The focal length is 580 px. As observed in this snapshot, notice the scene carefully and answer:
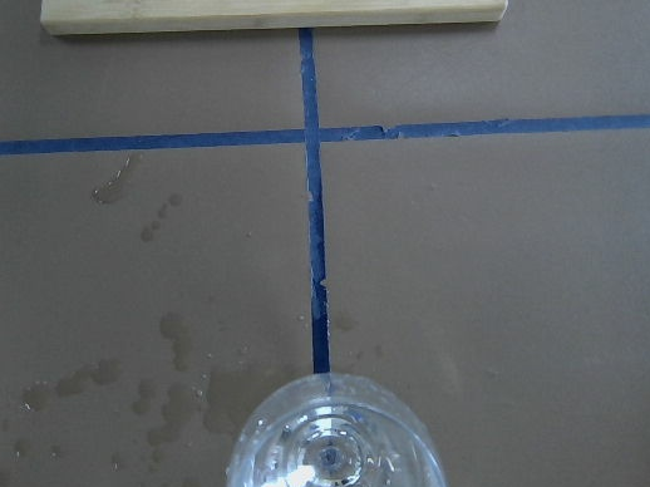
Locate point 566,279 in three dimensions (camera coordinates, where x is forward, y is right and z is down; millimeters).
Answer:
(385, 157, 23)

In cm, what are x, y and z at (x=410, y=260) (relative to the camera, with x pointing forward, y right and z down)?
(38.5, 5.6, 1.1)

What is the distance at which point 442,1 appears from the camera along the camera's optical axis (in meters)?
0.41

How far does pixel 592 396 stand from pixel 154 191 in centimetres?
31.2

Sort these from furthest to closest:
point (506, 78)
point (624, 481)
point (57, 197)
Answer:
point (506, 78) > point (57, 197) > point (624, 481)

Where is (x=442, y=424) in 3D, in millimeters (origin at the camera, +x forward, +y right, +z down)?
(364, 72, 112)

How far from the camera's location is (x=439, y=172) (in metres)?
0.40

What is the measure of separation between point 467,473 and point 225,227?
216mm

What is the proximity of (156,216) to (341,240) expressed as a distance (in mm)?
126

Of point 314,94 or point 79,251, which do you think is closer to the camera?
point 79,251

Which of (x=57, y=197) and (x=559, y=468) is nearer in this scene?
(x=559, y=468)

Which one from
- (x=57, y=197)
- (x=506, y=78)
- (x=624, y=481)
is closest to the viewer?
(x=624, y=481)

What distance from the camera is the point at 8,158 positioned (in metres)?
0.39

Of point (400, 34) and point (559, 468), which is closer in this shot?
point (559, 468)

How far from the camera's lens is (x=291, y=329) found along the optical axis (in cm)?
37.4

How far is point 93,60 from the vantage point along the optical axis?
0.41 metres

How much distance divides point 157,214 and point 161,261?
3.3 centimetres

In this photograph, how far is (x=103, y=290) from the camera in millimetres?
376

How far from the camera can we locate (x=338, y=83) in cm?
41.0

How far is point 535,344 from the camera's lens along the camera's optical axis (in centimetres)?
37.5

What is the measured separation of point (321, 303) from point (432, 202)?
101 mm

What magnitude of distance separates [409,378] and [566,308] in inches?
4.39

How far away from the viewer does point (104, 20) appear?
40.0cm
